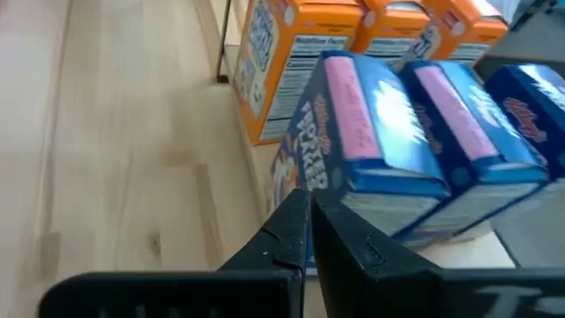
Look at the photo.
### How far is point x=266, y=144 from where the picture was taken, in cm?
26.1 cm

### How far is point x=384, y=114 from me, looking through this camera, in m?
0.124 m

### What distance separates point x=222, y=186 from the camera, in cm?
27.9 cm

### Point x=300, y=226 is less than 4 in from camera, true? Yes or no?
yes

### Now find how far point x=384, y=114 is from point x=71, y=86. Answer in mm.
295 mm

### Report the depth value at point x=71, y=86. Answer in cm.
29.5 cm

